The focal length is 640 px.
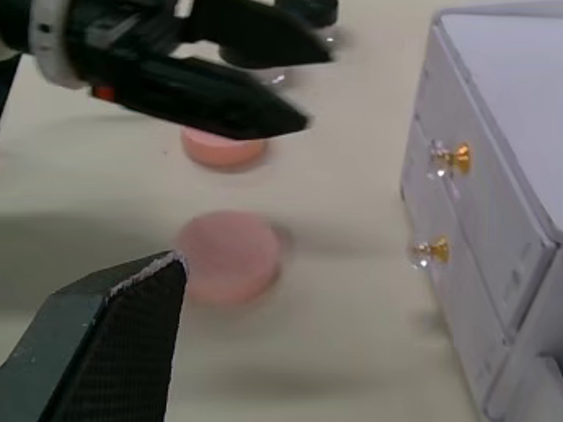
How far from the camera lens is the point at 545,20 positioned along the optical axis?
31.2 cm

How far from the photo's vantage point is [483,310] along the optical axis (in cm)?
26.4

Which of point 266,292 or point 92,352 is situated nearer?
point 92,352

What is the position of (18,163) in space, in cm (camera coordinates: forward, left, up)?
(43.2, 16.8, 3.0)

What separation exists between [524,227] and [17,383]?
197 millimetres

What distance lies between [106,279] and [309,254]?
29.3 cm

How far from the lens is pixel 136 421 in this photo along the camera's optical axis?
8.0 centimetres

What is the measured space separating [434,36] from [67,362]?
0.278 m

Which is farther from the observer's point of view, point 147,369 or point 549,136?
point 549,136

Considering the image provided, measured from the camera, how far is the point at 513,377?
0.812 feet

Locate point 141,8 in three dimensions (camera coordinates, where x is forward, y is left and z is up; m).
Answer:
(0.281, 0.059, 0.086)

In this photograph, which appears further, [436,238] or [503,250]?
[436,238]

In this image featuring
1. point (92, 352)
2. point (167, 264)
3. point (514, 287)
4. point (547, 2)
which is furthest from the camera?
point (547, 2)

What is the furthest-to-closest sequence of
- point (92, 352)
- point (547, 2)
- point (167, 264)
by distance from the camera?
point (547, 2), point (167, 264), point (92, 352)

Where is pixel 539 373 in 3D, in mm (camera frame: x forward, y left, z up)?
(236, -99, -63)

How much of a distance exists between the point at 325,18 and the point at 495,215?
0.290 m

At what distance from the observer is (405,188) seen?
363 millimetres

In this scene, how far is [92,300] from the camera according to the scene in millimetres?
77

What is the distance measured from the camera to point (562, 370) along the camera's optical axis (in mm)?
240

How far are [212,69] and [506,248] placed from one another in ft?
0.454

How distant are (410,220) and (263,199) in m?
0.092

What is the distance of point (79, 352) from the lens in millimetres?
68

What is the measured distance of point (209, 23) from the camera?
1.051 feet
